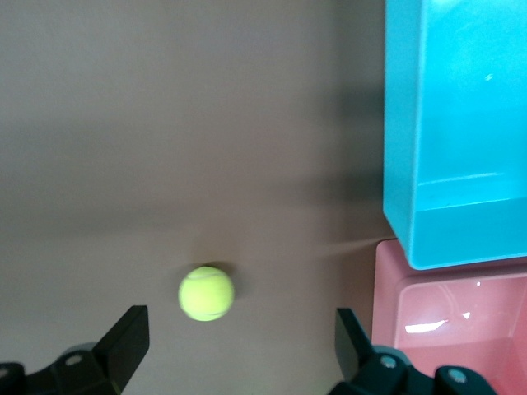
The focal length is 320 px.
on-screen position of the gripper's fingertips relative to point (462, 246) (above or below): below
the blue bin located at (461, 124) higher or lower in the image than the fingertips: higher
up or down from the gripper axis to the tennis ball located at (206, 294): down
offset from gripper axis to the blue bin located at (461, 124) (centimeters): right 23.8, then up 12.1
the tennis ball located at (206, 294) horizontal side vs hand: left
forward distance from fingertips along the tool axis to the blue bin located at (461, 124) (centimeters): 21.2
